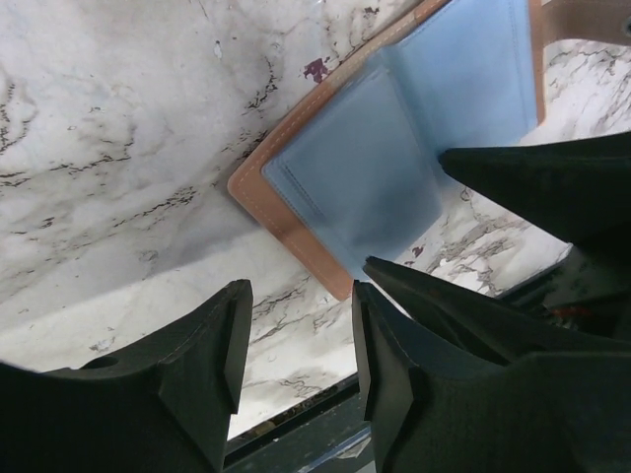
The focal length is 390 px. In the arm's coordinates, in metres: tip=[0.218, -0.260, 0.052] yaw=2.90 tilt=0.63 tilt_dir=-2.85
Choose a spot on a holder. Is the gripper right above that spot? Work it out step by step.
Holder: pixel (385, 158)
Going straight down, the gripper lands at: (258, 243)
Offset right in the picture ≈ 0.057 m
Offset up in the picture ≈ 0.035 m
Picture right, in the arm's axes = (cos(yaw), sin(yaw)) = (cos(2.90), sin(2.90)) = (-0.971, 0.239)
Picture up, in the arm's axes = (-sin(yaw), cos(yaw)) = (-0.239, -0.971)
Move = offset right * picture right + offset up * picture up = 0.057 * (-0.971, 0.239) + 0.035 * (-0.239, -0.971) = (-0.064, -0.020) m
New position = tip + move = (0.218, -0.260) + (-0.064, -0.020) = (0.154, -0.280) m
Distance to move = sqrt((-0.064)^2 + (-0.020)^2) = 0.067 m
Lined up (within 0.02 m)? 0.067 >= 0.02, so no
